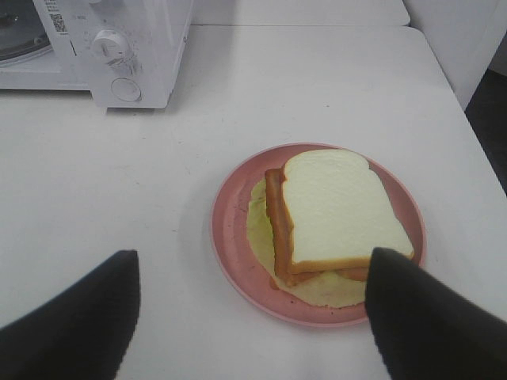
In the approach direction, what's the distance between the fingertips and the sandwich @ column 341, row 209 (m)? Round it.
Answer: 0.23 m.
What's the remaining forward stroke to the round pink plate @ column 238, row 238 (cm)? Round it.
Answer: 24 cm.
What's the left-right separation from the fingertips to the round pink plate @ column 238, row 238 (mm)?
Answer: Left by 10 mm.
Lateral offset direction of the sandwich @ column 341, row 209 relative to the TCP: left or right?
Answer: Right.
